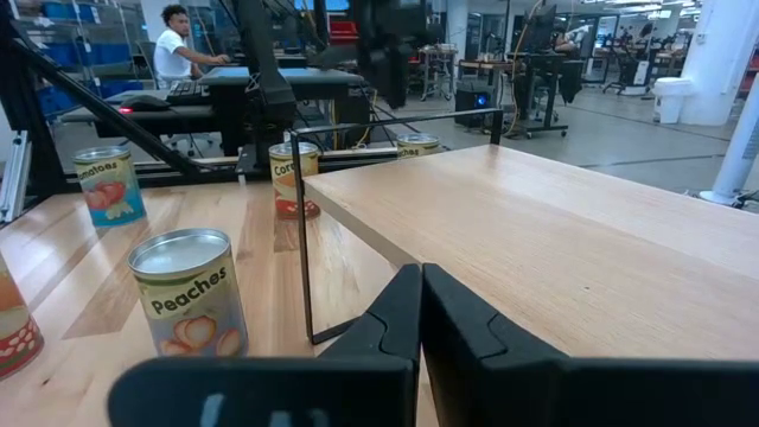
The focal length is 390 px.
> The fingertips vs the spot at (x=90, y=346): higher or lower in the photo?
higher
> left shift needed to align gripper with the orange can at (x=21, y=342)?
yes
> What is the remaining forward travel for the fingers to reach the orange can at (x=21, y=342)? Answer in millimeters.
149mm
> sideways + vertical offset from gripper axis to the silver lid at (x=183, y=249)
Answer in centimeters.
left by 15.6cm, down by 6.2cm
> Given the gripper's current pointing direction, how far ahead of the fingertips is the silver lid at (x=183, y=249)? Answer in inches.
6.0in
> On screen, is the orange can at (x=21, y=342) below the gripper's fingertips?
yes
